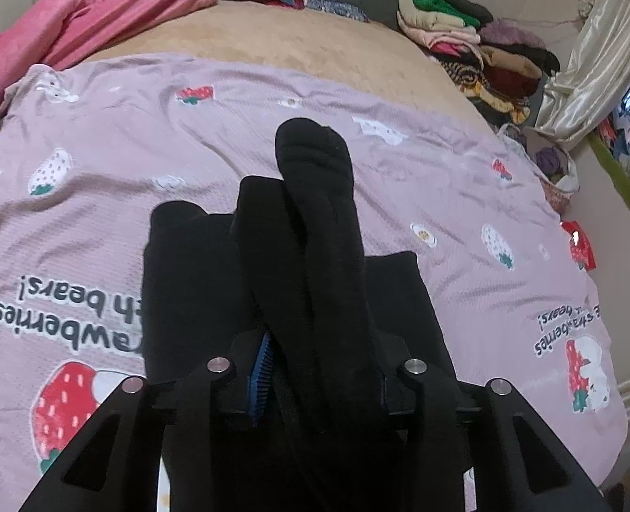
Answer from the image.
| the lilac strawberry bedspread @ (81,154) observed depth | 8.8 inches |
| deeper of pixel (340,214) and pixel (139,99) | pixel (139,99) |
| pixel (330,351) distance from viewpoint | 3.5 inches |
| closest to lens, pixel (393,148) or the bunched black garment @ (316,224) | the bunched black garment @ (316,224) |
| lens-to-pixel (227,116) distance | 13.5 inches |
